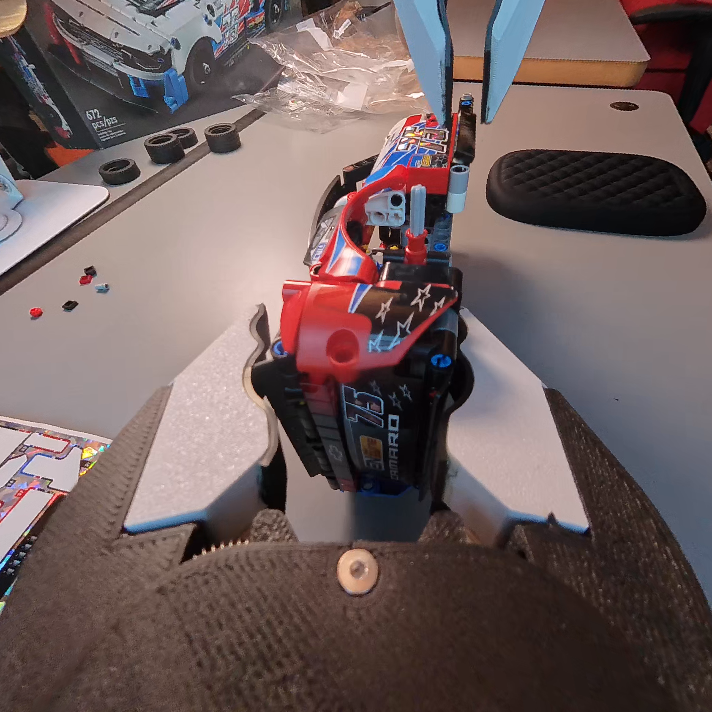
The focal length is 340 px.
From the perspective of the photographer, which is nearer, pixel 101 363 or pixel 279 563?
pixel 279 563

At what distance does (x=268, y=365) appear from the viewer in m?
0.10

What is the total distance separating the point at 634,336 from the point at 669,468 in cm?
9.2

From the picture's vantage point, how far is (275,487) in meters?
0.18

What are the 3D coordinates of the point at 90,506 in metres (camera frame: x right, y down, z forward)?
(-0.048, 0.027, 0.064)

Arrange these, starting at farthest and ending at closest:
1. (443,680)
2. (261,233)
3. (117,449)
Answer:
(261,233) → (117,449) → (443,680)

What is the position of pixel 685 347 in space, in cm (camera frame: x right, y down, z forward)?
(21.6, -0.7, 22.1)

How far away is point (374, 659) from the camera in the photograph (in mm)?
44

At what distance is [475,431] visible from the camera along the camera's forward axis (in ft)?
0.26

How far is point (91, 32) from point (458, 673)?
66.1cm

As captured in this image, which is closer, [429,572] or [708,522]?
[429,572]

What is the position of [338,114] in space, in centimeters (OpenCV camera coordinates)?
(-2.6, -35.6, 48.0)

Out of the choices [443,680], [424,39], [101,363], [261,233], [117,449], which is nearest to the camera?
[443,680]

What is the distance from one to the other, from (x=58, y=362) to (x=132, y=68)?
17.84 inches

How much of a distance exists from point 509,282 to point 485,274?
0.066 ft

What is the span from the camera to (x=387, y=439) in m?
0.11

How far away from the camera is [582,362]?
22.0cm

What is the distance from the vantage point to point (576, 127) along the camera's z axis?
43.0cm

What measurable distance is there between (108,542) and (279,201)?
36.7 cm

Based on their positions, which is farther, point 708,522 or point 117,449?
point 708,522

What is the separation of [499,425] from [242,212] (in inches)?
14.02

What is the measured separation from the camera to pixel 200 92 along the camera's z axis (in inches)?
20.13

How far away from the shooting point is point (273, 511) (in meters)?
0.06
